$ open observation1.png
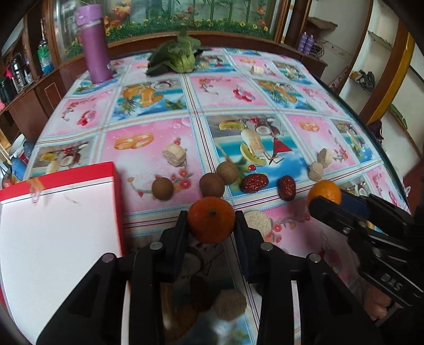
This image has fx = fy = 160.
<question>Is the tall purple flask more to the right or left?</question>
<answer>left</answer>
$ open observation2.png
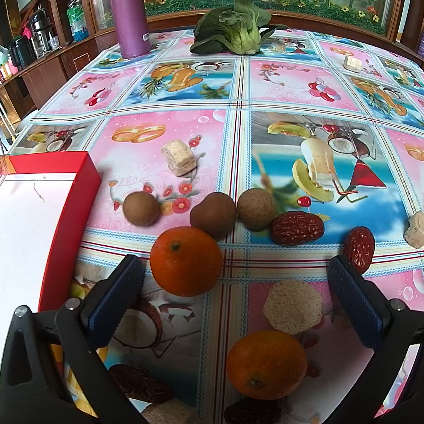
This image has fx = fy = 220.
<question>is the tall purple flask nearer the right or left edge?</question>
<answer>left</answer>
